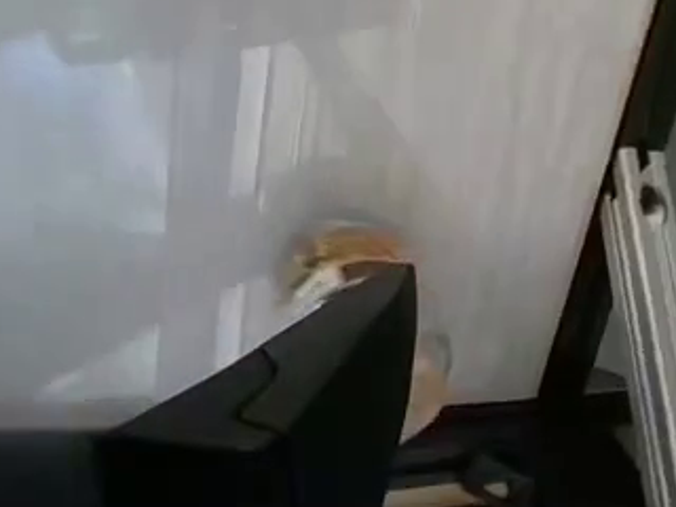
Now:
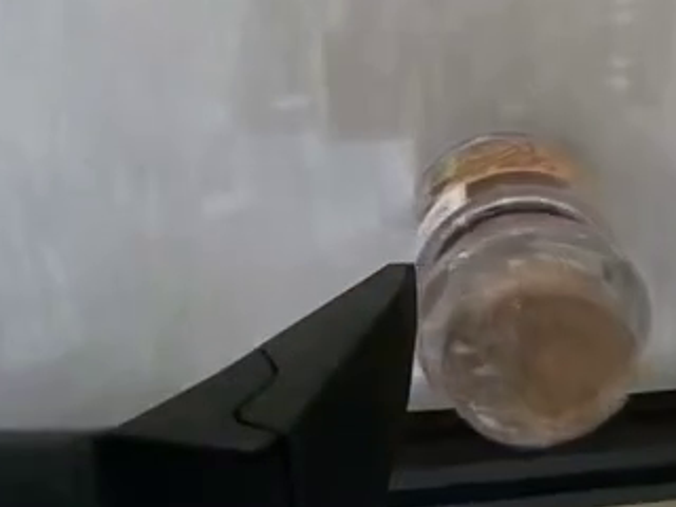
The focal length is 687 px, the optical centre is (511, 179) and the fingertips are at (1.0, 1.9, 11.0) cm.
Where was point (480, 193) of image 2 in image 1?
[351, 275]
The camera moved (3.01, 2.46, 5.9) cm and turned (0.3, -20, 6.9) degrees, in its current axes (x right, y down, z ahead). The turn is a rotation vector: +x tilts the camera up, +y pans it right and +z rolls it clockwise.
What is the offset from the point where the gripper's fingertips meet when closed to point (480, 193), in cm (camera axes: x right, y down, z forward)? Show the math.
Match in image 1: (351, 275)
Lens distortion: small
With the camera's turn undone = (351, 275) rotated by (-0.3, 20, -6.9) degrees = (606, 281)
Parallax in x = 606 - 480 = 126 px
Pixels from centre = 606 - 511 = 95 px
Depth = (focal length * move right - pixels from centre * move ahead) / parallax = (687 * 3.01 - 95 * 5.9) / 126 = (2067.87 - 560.5) / 126 = 1507.37 / 126 = 12.0 cm
Right of the camera = (x - centre x) * depth / focal length = (480 - 511) * 12.0 / 687 = -0.5 cm
Down from the camera = (y - centre y) * depth / focal length = (193 - 179) * 12.0 / 687 = 0.2 cm
Offset = (right, down, depth) - fingertips = (-0.5, 0.2, 12.0) - (1.0, 1.9, 11.0) = (-1.5, -1.7, 1.0) cm
Between the fingers? no
